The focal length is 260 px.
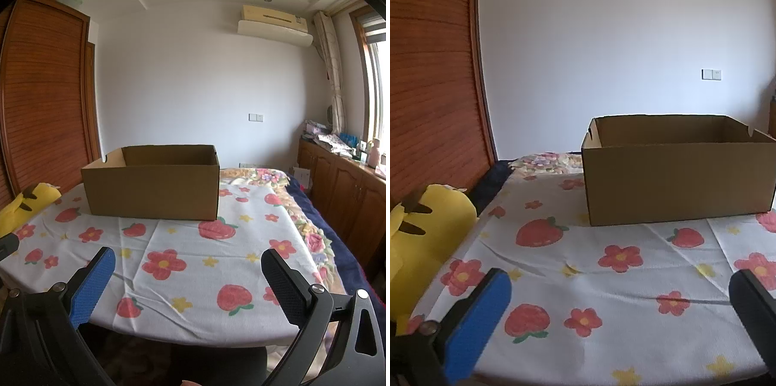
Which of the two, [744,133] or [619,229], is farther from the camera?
[744,133]

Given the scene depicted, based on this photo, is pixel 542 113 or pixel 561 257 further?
pixel 542 113

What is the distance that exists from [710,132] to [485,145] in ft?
3.37

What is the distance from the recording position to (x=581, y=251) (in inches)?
13.70

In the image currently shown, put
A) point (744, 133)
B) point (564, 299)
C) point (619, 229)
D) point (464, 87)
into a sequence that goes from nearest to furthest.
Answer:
point (564, 299) < point (619, 229) < point (744, 133) < point (464, 87)

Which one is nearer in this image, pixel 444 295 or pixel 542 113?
pixel 444 295

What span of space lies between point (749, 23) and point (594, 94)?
58.22 inches

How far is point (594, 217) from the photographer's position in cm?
39.1

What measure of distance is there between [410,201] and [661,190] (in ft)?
2.00

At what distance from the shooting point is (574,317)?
248 millimetres

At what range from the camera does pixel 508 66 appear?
1.99 m

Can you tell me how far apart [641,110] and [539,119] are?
33.63 inches

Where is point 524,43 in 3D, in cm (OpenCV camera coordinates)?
(-51.4, -121.3, 188.6)

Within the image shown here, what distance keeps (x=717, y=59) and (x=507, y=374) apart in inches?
89.86

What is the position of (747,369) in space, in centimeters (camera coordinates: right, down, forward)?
(13.5, 15.4, 15.5)

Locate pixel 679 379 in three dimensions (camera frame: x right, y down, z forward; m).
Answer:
(0.073, 0.155, 0.167)

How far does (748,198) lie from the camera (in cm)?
35.5

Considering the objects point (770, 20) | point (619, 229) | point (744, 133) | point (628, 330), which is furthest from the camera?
point (770, 20)

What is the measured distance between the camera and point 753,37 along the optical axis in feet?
5.13

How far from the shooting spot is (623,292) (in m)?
0.27

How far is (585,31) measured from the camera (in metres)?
1.79

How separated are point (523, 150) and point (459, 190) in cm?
169.6

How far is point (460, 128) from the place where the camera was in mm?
995
